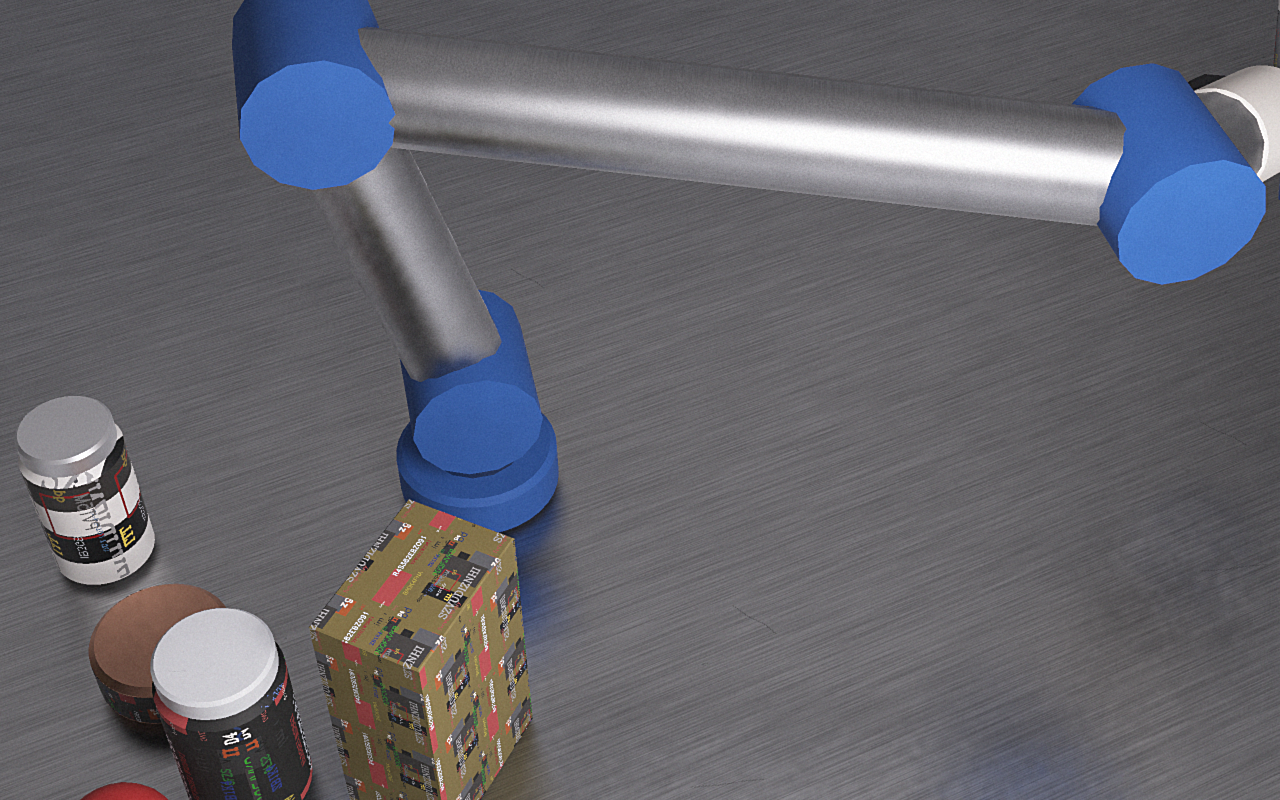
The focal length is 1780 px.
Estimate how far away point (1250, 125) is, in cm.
96.8
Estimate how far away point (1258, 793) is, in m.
1.012
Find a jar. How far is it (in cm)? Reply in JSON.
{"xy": [230, 709], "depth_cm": 92.6}
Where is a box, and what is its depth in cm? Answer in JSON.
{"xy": [426, 660], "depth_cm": 88.5}
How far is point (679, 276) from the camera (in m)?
1.340
